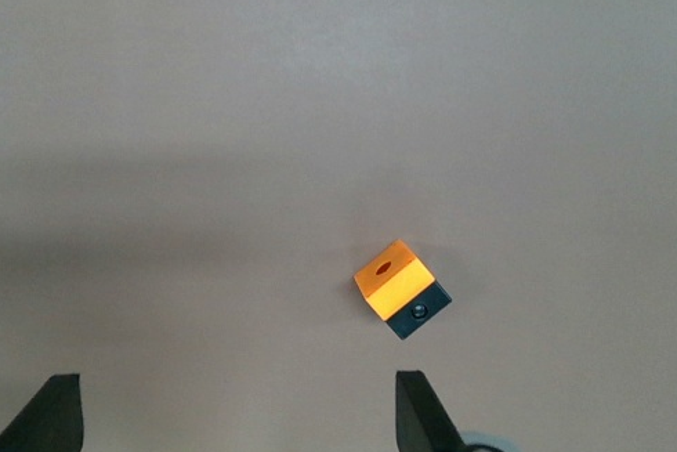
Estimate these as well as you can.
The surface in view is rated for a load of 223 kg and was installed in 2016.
**Determine the axial distance between the fingertips and the orange block at (398, 286).**
around 0.396 m

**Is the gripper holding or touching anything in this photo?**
No, the gripper's jaws are open and don't appear to be holding or touching anything.

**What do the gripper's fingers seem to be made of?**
Probably dark plastic or rubber.

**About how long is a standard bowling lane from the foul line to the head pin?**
It is 60 feet, or about 18.3 metres, from the foul line to the head pin.

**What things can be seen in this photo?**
There is a small orange and black block on a plain grey surface, two dark gripper fingers, and part of a rounded pale blue thing at the bottom edge.

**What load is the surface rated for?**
223 kg

**If the gripper were to line up with the orange block at (398, 286), would it shift left or right?**
right

